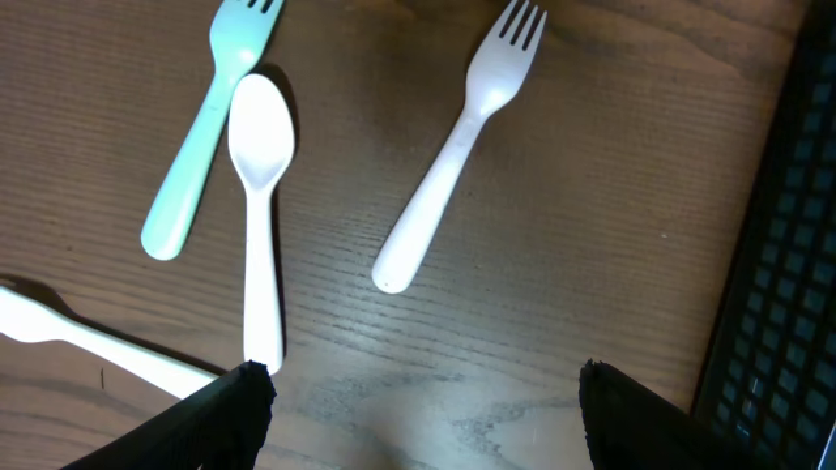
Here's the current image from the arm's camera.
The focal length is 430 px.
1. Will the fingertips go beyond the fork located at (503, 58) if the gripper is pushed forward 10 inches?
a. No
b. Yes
b.
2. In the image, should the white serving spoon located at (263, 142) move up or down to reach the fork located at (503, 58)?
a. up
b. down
a.
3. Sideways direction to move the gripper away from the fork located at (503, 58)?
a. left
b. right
a.
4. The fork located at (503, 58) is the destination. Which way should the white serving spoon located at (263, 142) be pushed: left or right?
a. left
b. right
b.
